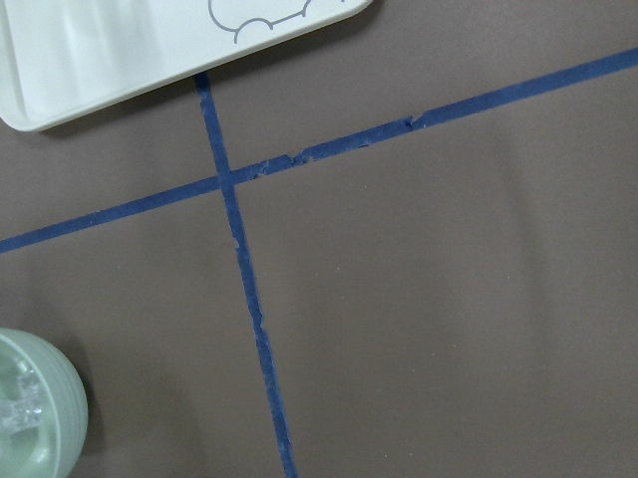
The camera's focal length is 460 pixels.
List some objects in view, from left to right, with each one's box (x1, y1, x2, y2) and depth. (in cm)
white tray: [0, 0, 372, 130], 35.3 cm
light green bowl: [0, 329, 88, 478], 34.3 cm

